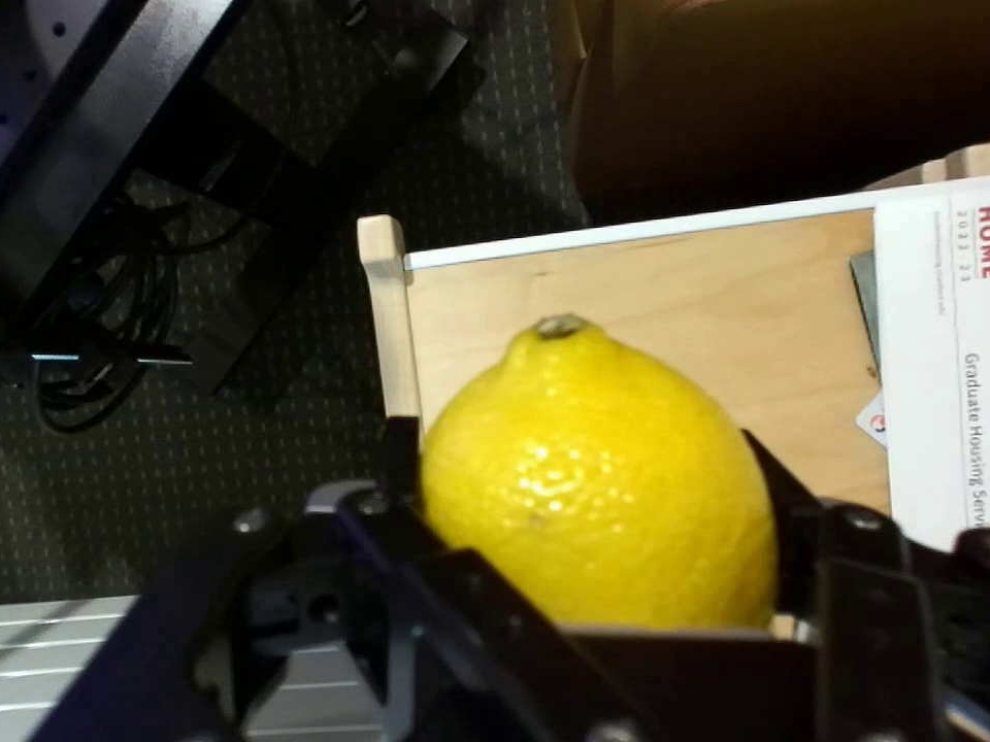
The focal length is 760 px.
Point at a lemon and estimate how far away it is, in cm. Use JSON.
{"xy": [591, 477], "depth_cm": 12.1}
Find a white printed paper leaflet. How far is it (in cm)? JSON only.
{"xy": [971, 245], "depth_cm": 37.9}
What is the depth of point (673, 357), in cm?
40.1
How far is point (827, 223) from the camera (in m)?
0.39
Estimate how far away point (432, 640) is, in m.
0.09
